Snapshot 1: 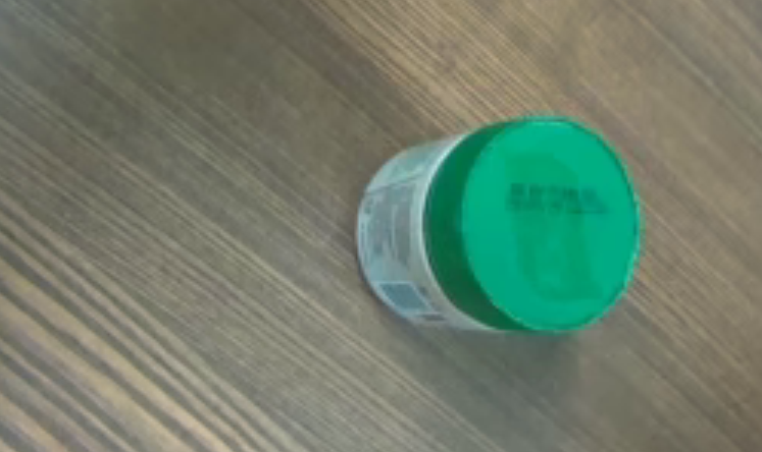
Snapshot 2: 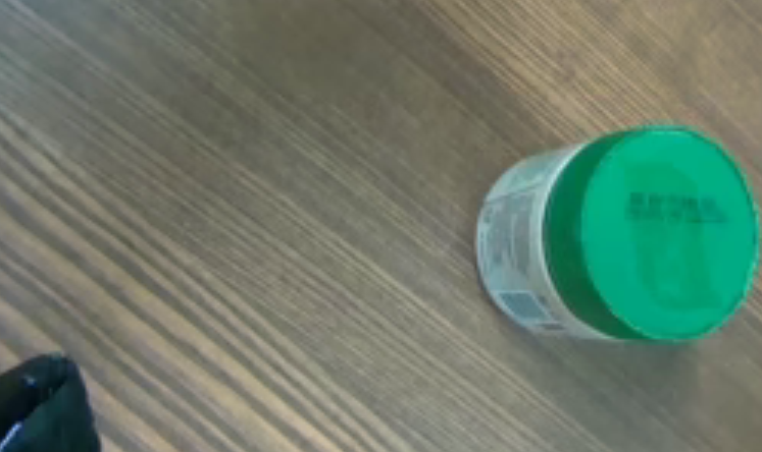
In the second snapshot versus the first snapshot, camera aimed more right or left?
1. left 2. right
1.
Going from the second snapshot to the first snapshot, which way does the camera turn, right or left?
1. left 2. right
2.
